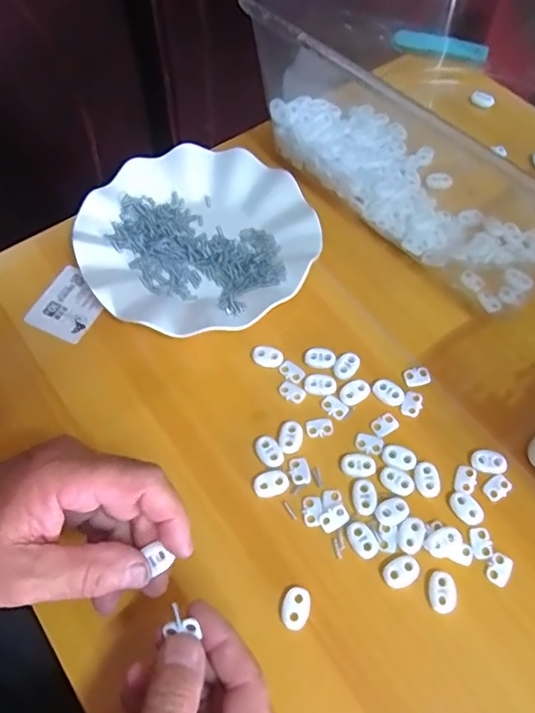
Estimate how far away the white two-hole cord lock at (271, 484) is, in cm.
36.1
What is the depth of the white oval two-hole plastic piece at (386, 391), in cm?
39.4
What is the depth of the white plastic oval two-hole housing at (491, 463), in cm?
37.0
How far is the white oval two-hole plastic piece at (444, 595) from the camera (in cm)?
32.9
